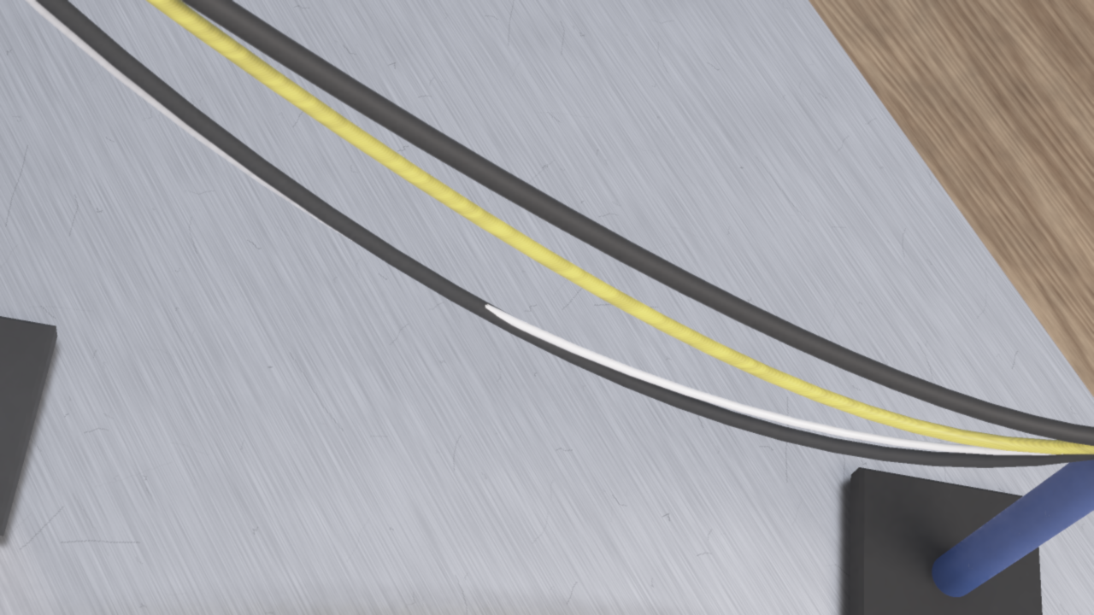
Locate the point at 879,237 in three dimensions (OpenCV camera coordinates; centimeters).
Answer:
(18.0, -3.8, 86.5)

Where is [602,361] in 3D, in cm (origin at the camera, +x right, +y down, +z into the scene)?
(2.1, 2.0, 59.6)

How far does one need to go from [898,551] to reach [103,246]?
409mm

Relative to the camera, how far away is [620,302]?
0.552 m

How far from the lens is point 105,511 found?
710 mm

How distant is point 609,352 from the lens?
799 mm

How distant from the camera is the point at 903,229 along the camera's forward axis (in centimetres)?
87.1

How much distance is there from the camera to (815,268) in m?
0.847

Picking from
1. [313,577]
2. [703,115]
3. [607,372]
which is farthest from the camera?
[703,115]

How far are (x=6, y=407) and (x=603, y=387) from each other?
0.918ft

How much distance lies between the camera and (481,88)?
854 millimetres

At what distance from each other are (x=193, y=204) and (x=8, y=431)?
149 mm

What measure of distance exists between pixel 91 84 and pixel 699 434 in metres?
0.353

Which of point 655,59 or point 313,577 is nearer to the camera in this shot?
point 313,577

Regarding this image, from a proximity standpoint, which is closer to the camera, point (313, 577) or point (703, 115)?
point (313, 577)

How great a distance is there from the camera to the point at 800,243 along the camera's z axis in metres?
0.852

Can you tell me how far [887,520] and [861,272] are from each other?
0.146 meters

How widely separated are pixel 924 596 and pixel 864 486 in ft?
0.194

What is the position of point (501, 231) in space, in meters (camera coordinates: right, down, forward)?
(-0.015, -0.025, 0.517)

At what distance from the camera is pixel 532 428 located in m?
0.771

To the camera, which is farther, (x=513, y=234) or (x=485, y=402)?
(x=485, y=402)

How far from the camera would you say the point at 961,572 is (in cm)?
74.0

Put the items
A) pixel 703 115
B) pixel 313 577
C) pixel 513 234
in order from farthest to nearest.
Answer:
pixel 703 115 > pixel 313 577 > pixel 513 234
